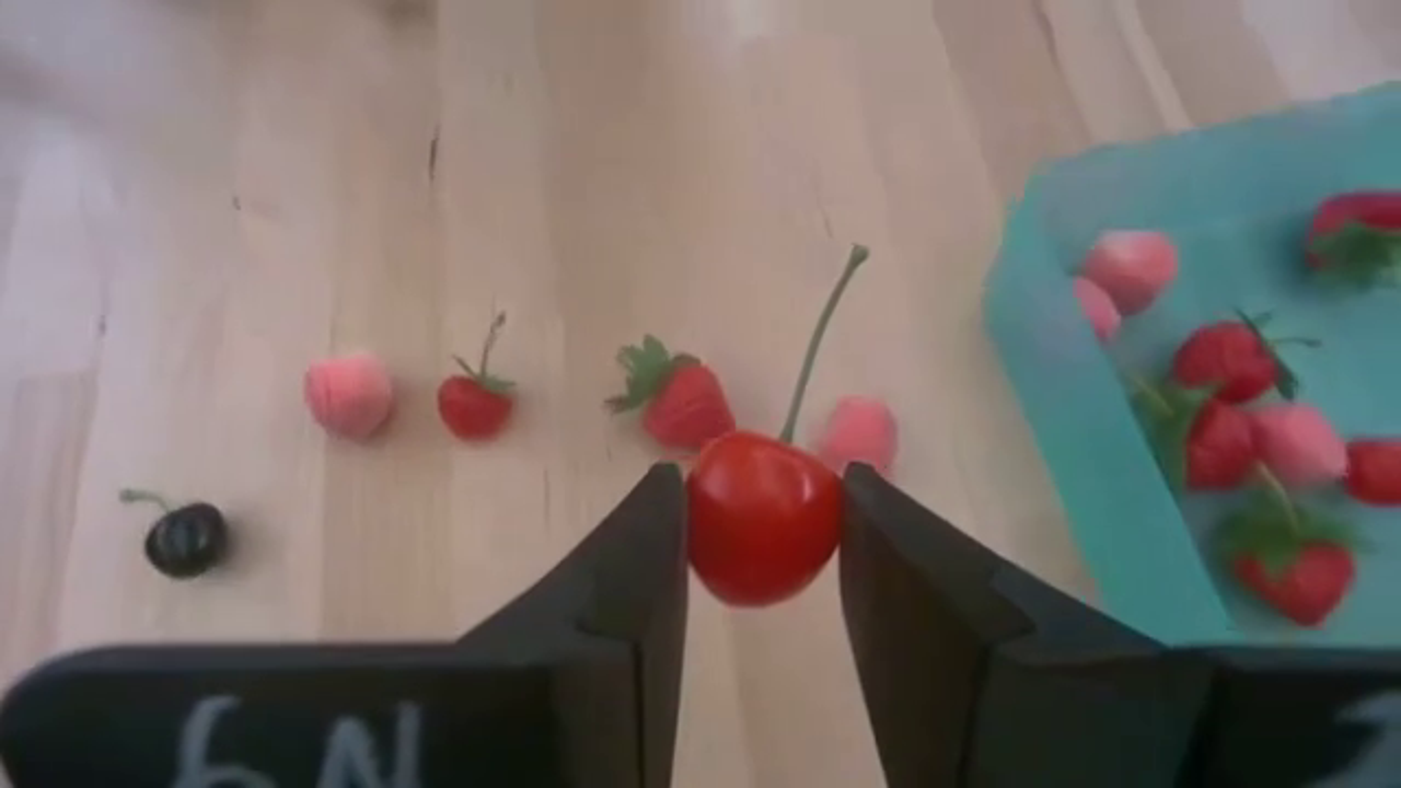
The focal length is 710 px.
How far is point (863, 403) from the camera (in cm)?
25.0
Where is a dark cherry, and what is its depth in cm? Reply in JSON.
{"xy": [187, 537], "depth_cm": 24.2}
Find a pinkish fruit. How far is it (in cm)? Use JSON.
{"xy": [1130, 263], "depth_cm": 25.8}
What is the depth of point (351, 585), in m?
0.253
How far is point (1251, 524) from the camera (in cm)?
23.0
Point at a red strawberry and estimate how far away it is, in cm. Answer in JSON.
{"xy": [673, 384], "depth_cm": 24.9}
